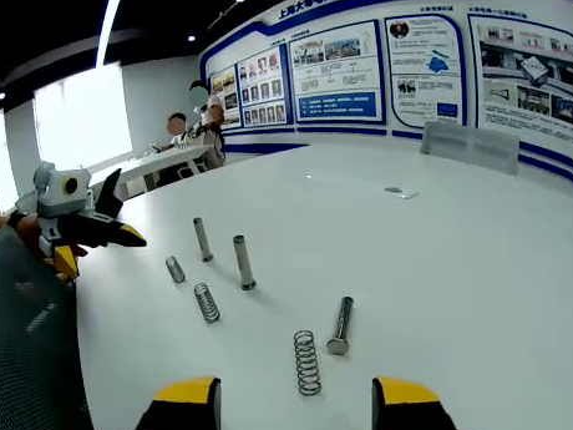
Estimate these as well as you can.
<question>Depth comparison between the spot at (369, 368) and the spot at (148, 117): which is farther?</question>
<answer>In this photo, of the spot at (369, 368) and the spot at (148, 117), the more distant one is the spot at (148, 117).</answer>
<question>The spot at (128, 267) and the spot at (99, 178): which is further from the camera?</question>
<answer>Comparing the spot at (128, 267) with the spot at (99, 178), the object at greater depth is the spot at (99, 178).</answer>
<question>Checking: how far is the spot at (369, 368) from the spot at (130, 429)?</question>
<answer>The Euclidean distance from the spot at (369, 368) to the spot at (130, 429) measures 7 inches.</answer>
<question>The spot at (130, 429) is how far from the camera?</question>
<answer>The spot at (130, 429) has a depth from the camera of 5 inches.</answer>
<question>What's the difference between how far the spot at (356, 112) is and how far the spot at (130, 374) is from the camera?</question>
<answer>The spot at (356, 112) is farther from the camera than the spot at (130, 374) by 87 inches.</answer>
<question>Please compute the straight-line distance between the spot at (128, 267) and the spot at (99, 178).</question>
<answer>Taking depth into account, the spot at (128, 267) and the spot at (99, 178) are 92 inches apart.</answer>
